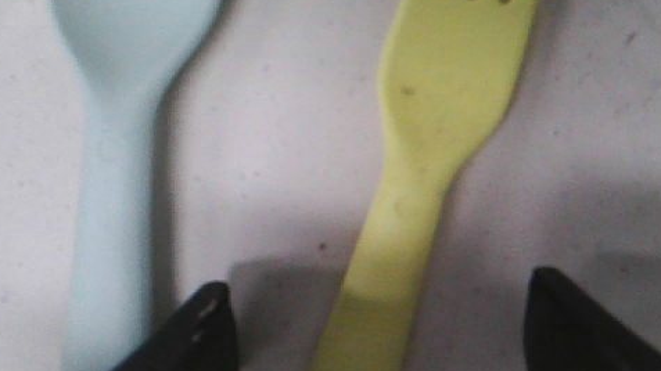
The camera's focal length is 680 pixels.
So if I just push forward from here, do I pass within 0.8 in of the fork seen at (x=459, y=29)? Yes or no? no
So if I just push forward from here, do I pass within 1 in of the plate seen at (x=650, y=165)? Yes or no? no
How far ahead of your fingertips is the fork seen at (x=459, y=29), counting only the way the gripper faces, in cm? 2.5 cm
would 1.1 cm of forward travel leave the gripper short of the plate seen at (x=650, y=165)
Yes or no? yes
